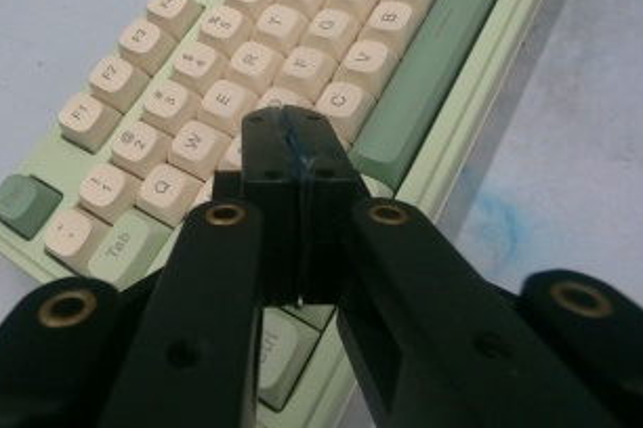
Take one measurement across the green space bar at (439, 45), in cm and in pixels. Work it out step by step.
Actual size ≈ 1.7 cm
Edge pixels: (418, 34), (463, 58)
Apparent size = √((463 - 418)² + (58 - 34)²) = 51 px
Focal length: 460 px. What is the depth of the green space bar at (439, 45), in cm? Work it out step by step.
Depth = focal length · actual size / apparent size = 460 · 1.7 / 51 = 15.3 cm
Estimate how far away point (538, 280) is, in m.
0.065
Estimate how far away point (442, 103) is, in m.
0.150
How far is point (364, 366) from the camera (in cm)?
7.6
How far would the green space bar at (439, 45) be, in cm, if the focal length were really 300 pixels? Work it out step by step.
Depth = focal length · actual size / apparent size = 300 · 1.7 / 51 = 10.0 cm
